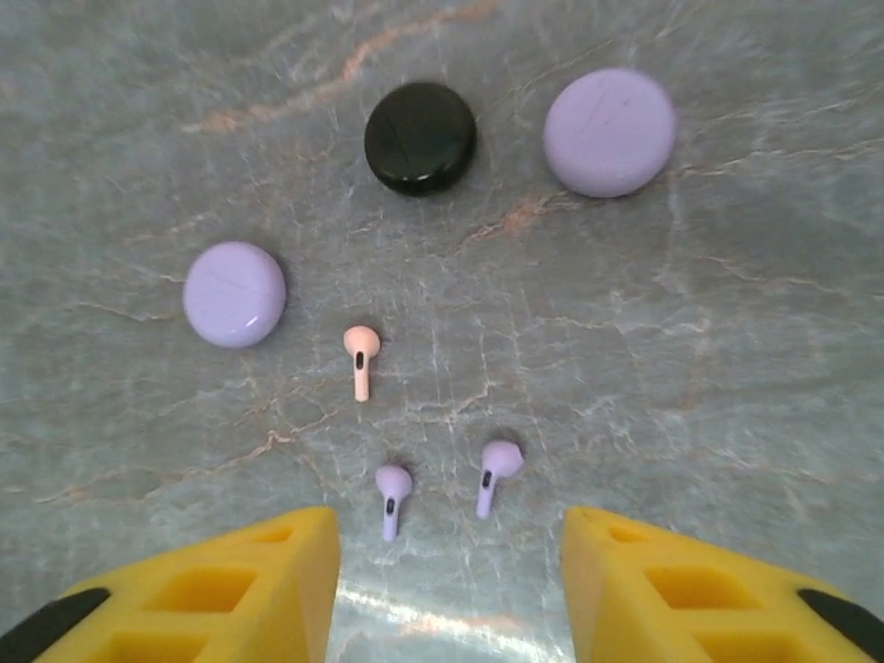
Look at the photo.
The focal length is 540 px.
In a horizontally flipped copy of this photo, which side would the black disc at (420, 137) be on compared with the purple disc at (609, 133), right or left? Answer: right
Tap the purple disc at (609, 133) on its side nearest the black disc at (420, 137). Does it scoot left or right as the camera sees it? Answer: right
